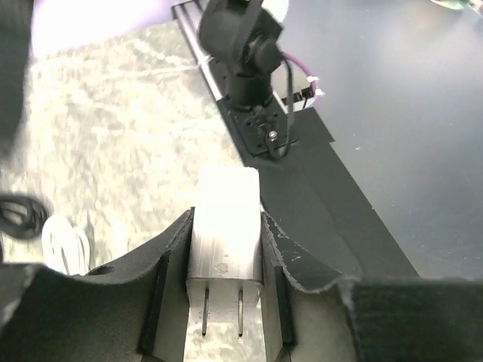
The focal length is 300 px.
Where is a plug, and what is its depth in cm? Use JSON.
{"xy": [225, 277], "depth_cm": 10.3}
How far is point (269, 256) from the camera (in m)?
0.093
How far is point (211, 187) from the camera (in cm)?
13.0
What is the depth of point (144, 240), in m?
0.339
